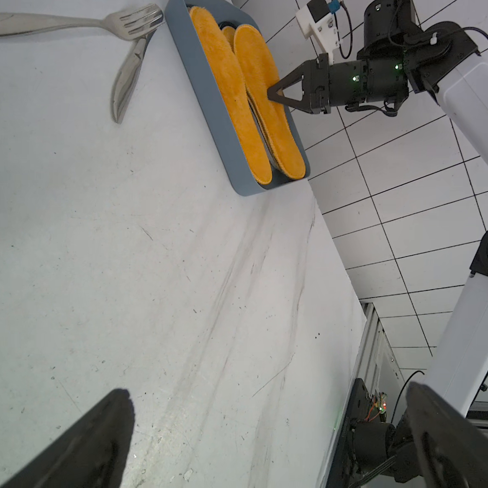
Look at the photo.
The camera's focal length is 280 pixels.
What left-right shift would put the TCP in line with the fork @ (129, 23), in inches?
5.7 inches left
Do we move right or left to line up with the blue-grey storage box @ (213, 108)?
Left
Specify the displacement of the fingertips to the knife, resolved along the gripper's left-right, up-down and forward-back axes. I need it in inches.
5.5 inches left, 4.0 inches up, 10.9 inches forward
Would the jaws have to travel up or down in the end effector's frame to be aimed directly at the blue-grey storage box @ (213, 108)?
Up
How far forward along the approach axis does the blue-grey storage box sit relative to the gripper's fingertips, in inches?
13.1 inches
